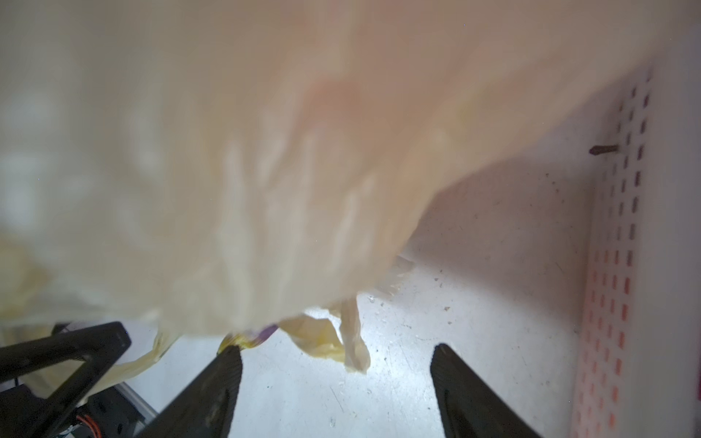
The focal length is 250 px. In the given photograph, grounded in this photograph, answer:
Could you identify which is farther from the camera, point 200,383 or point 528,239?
point 528,239

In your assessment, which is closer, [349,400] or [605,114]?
[605,114]

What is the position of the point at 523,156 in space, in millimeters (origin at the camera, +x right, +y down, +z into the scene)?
(129, -40, 169)

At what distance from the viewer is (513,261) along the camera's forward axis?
0.548 feet

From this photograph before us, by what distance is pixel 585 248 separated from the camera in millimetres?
155

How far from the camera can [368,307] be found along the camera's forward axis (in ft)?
0.648

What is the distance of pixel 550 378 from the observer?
156 mm

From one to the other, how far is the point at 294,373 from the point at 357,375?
0.058 metres

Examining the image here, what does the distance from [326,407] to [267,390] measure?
58 mm

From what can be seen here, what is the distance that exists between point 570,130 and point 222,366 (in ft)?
0.757

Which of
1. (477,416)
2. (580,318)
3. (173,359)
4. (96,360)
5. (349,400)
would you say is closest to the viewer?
(477,416)

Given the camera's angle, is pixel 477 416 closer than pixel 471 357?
Yes

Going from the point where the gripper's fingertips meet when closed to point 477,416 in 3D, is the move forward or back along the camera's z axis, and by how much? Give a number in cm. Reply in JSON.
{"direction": "back", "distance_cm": 2.9}

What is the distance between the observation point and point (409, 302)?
188 millimetres

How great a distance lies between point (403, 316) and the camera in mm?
188

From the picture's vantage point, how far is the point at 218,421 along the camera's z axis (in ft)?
0.259

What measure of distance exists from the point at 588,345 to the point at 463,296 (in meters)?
0.065

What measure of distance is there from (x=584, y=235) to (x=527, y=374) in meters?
0.092

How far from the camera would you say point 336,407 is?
20.1cm

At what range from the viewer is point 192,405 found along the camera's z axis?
0.066 m

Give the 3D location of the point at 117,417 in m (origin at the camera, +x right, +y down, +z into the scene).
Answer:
(-0.241, 0.206, 0.270)

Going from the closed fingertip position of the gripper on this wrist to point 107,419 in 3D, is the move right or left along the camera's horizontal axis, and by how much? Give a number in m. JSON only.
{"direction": "left", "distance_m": 0.255}

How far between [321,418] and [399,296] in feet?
0.386

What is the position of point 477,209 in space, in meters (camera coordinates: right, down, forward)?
(0.102, -0.006, 0.176)

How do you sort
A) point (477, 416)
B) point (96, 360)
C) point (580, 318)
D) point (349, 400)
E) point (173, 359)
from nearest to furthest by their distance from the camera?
point (477, 416), point (96, 360), point (580, 318), point (349, 400), point (173, 359)

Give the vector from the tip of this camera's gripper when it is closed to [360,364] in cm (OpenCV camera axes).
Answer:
(2.1, 5.7, 10.0)

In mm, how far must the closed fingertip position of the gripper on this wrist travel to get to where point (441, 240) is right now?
124
